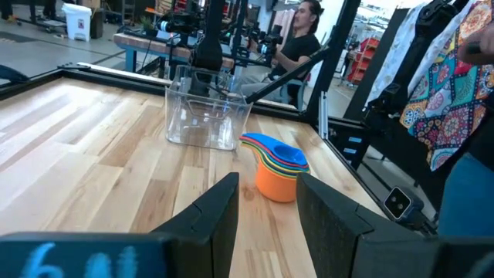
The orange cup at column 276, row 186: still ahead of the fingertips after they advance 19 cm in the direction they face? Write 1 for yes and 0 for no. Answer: 1
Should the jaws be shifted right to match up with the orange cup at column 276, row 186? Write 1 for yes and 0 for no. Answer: 1
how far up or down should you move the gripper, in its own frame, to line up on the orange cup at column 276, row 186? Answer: down 14.3 cm
